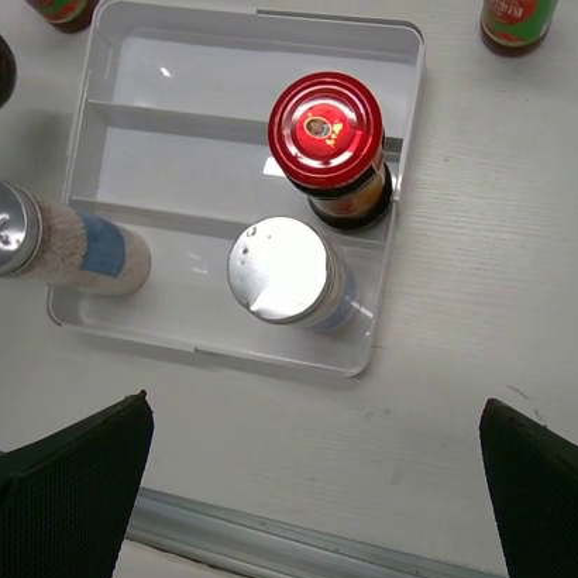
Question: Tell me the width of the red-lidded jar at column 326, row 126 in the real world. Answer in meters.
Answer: 0.062 m

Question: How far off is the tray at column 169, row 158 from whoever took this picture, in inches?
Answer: 18.5 in

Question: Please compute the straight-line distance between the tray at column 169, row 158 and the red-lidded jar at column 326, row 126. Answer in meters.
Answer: 0.213 m

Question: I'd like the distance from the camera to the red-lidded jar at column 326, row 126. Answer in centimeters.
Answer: 31.2 cm

